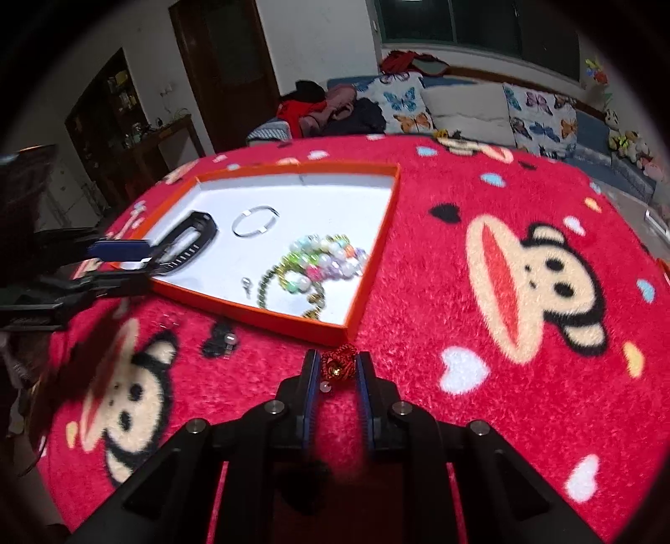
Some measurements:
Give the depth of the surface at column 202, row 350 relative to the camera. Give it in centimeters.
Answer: 16.7 cm from the camera.
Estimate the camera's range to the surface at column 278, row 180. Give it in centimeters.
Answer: Its depth is about 29.1 cm.
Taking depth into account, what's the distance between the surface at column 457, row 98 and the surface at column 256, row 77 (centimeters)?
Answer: Around 165.1 cm.
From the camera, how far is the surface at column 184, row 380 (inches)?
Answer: About 6.0 in from the camera.
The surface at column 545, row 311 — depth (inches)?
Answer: I'd say 5.6 in.
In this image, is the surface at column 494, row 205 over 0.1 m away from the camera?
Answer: Yes
